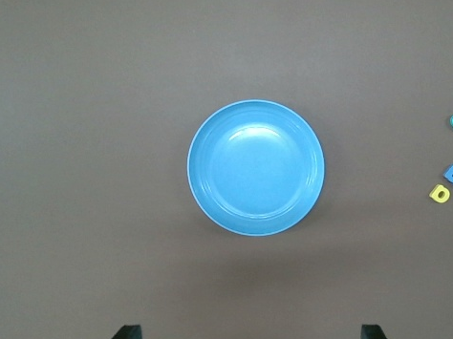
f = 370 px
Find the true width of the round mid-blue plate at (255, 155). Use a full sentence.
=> The round mid-blue plate at (255, 155) has a width of 19.8 centimeters.
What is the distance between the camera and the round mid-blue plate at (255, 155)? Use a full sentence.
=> From where the picture was taken, the round mid-blue plate at (255, 155) is about 54.9 centimeters away.
